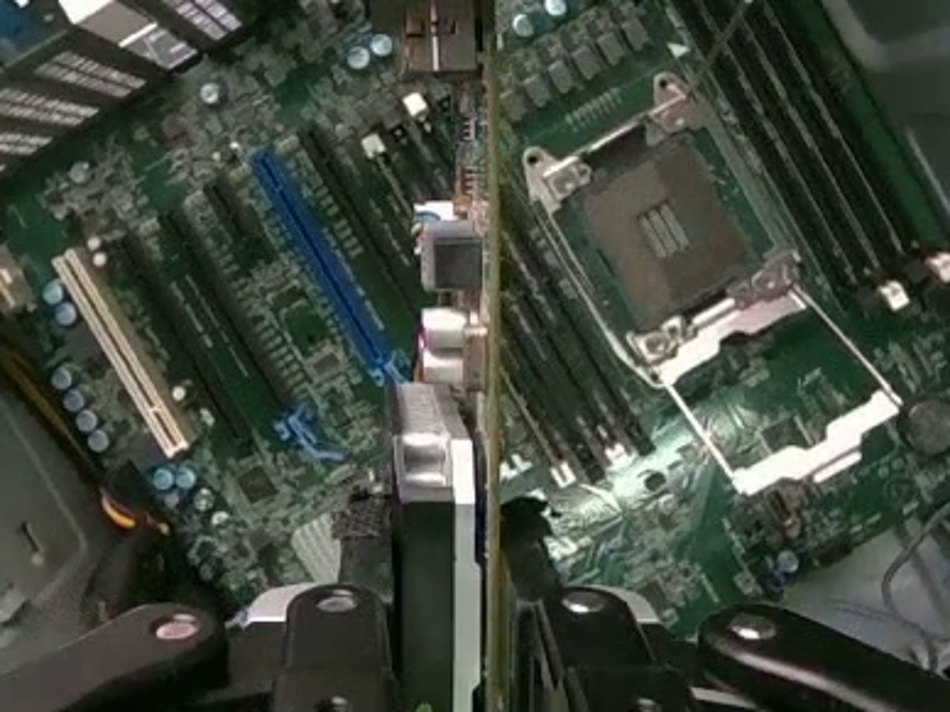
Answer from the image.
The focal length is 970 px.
Q1. Suppose the photo fades out column by column, beginning on the right. Is the square processor socket gone before the middle of the picture?
Options: yes | no
A1. yes

Q2. Should the operator aim the camera further left or right to push the green motherboard at pixel (263, 179) out of the frame sooner?
Options: right | left
A2. right

